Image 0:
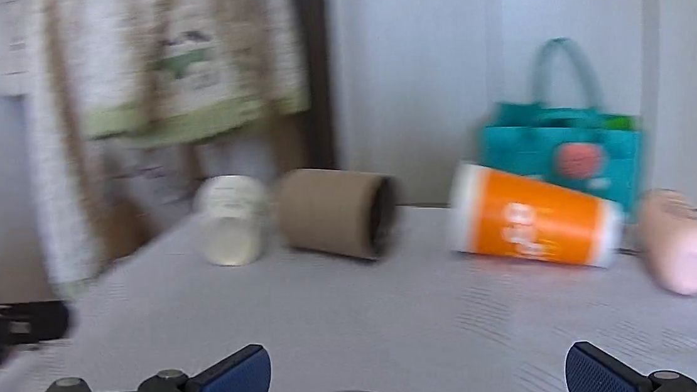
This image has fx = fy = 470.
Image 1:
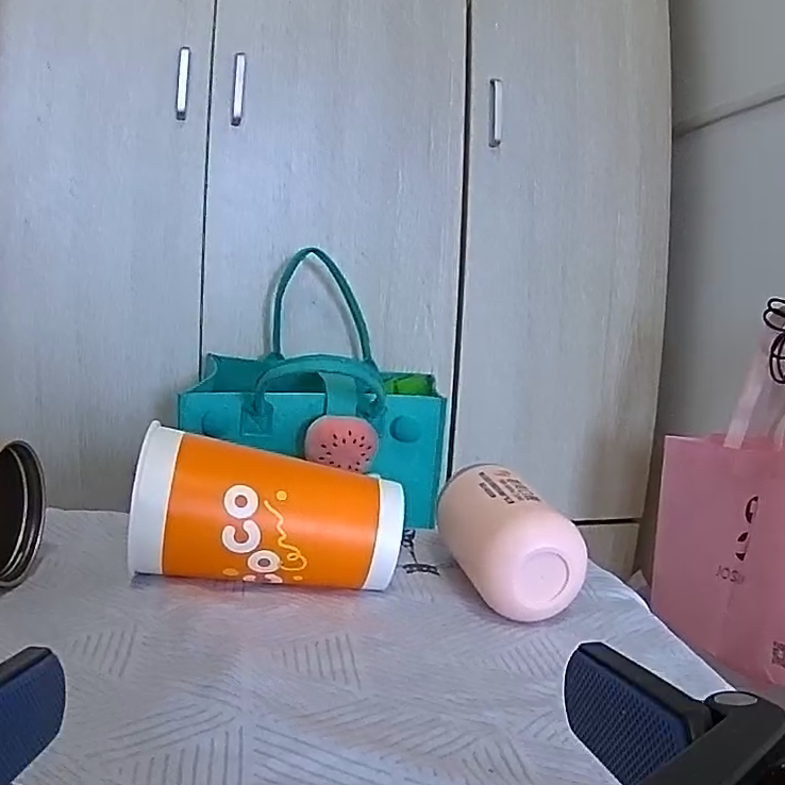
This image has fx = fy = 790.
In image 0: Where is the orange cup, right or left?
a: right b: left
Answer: a
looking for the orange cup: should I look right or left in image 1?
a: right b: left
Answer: b
